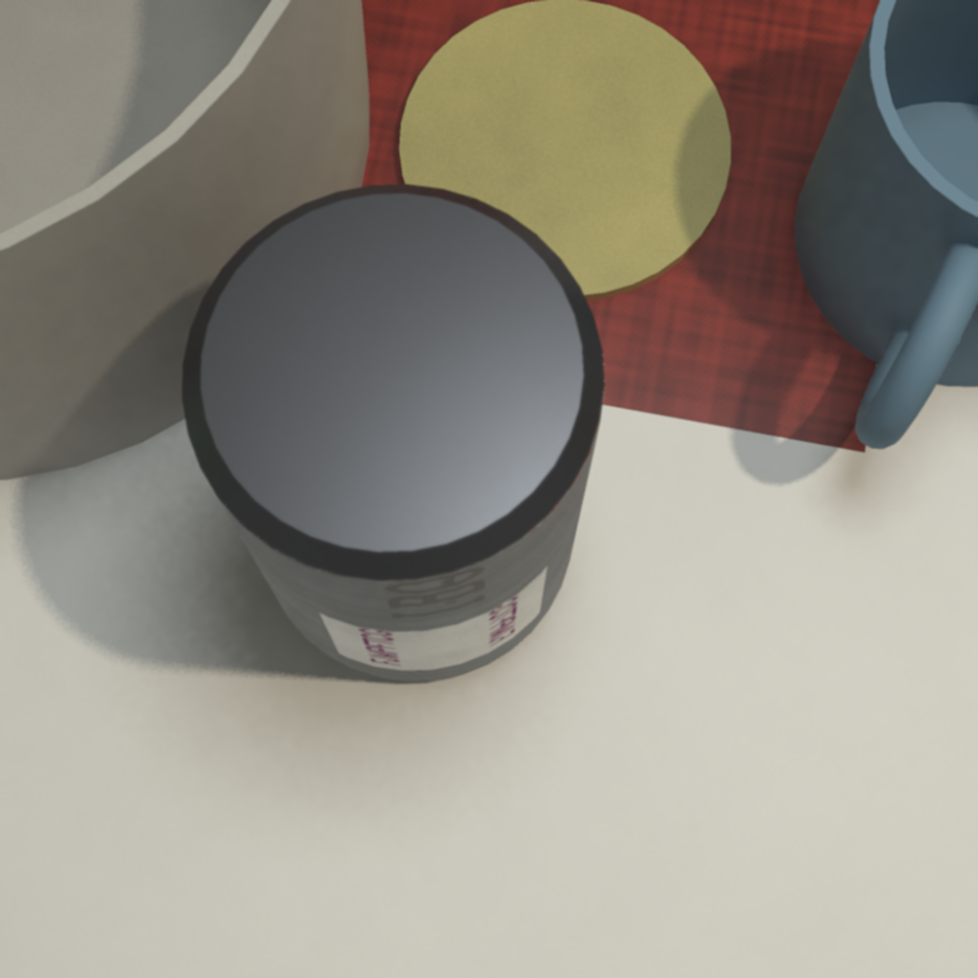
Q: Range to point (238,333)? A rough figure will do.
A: About 27 cm
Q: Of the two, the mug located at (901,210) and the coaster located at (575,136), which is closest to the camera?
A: The mug
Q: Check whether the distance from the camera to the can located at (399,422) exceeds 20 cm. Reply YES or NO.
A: YES
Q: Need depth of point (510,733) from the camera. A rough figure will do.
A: About 36 cm
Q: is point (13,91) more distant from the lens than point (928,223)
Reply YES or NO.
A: YES
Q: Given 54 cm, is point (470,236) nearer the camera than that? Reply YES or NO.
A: YES
